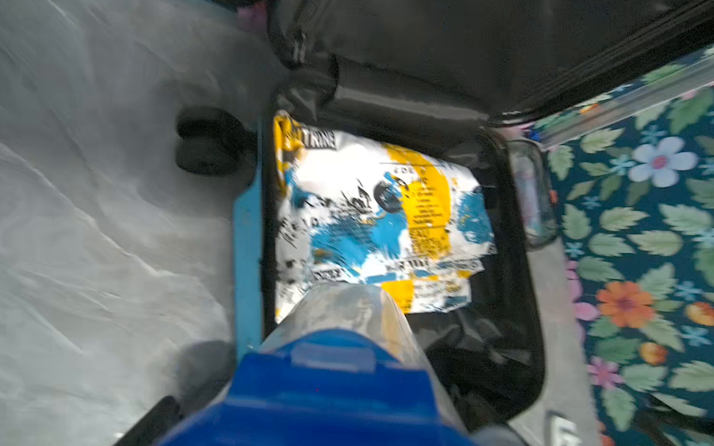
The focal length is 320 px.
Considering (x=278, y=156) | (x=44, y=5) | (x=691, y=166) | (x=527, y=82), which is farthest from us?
(x=691, y=166)

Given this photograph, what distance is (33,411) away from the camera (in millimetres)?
207

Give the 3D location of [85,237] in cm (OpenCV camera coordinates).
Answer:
(-23.0, 1.2, 24.7)

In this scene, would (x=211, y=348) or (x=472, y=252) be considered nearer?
(x=211, y=348)

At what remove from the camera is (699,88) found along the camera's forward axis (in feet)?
2.07

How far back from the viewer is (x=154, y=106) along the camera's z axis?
303 millimetres

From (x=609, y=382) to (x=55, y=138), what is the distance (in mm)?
964

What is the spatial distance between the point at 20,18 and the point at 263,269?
0.30 metres

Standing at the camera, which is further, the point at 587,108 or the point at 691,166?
the point at 587,108

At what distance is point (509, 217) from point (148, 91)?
45.5cm

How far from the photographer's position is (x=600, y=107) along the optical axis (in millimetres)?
714

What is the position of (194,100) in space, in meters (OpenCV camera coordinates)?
(-0.176, -0.122, 0.328)

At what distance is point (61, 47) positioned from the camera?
0.872 ft

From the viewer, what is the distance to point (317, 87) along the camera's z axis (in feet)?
0.94

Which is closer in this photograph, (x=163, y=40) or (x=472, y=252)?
(x=163, y=40)

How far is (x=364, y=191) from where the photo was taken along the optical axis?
0.31m

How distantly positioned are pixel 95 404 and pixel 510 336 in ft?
1.50

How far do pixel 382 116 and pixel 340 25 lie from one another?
0.10 meters

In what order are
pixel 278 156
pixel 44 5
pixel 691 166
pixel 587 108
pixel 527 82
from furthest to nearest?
pixel 587 108, pixel 691 166, pixel 527 82, pixel 44 5, pixel 278 156

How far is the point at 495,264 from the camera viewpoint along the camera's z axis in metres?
0.46

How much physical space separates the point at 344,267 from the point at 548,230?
19.45 inches

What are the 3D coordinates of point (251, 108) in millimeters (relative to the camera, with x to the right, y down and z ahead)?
(-126, -125, 368)

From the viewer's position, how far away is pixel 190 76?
0.33 m
